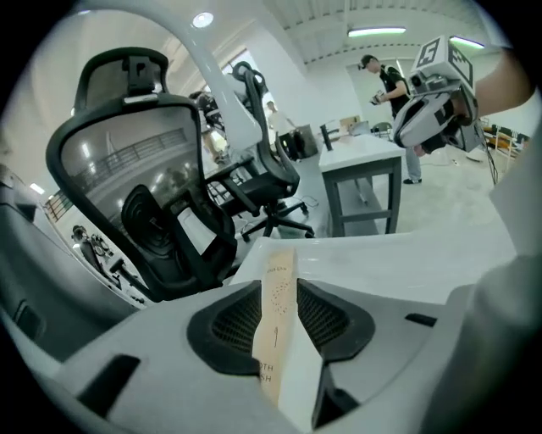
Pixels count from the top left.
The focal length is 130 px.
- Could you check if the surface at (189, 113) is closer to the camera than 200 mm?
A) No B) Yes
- A
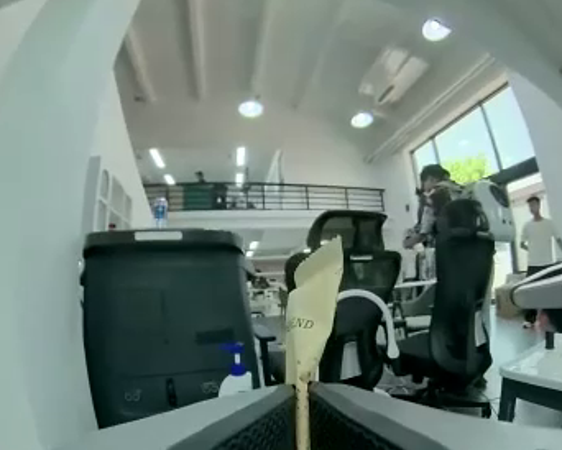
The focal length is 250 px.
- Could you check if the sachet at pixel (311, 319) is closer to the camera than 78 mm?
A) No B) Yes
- A
